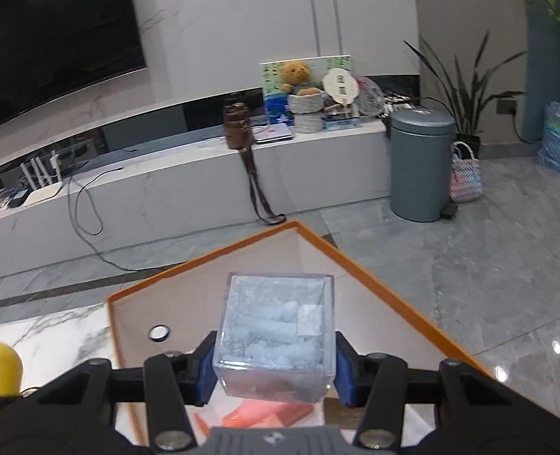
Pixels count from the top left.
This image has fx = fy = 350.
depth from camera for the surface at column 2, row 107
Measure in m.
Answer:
The surface at column 2, row 107 sits about 1.107 m away.
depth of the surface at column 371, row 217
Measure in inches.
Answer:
53.3 in or so.
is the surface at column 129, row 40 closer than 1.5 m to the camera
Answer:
yes
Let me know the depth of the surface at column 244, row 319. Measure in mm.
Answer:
Maybe 123 mm.
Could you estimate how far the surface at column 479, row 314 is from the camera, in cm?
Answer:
85.5 cm.
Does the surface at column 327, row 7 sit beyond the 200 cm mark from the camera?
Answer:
no
